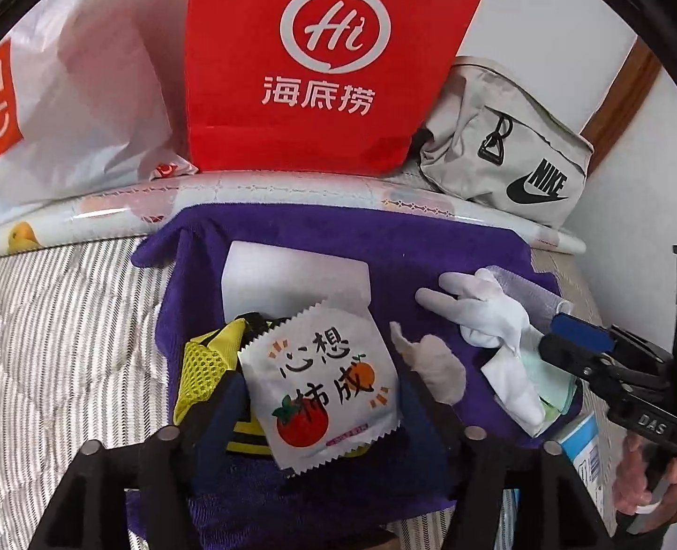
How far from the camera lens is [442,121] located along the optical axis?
278 millimetres

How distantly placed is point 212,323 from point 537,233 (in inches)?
15.66

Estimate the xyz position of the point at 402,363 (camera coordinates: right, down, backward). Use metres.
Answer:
(0.028, 0.038, -0.120)

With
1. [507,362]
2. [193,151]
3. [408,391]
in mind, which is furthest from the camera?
[193,151]

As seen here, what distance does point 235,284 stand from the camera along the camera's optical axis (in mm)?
140

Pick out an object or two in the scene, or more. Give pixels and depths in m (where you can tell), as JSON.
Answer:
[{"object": "striped bed", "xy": [45, 328]}, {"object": "white foam block", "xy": [294, 276], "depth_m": 0.149}, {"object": "white snack packet", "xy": [327, 389], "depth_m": 0.105}, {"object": "purple towel", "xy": [373, 239], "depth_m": 0.234}, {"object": "yellow mesh pouch", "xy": [207, 365]}]

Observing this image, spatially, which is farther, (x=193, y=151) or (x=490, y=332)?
(x=193, y=151)

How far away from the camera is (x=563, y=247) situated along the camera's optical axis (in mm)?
370

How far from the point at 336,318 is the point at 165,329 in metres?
0.096

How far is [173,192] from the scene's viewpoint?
18.1 centimetres

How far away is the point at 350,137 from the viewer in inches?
10.04

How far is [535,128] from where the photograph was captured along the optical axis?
25.9 cm

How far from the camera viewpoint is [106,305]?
157 millimetres

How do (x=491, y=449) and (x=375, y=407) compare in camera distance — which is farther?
(x=375, y=407)

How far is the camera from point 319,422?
0.103m

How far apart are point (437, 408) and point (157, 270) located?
0.201 metres

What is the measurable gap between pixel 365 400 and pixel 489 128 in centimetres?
31.6

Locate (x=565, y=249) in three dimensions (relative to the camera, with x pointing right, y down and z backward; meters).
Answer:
(0.392, -0.054, -0.382)
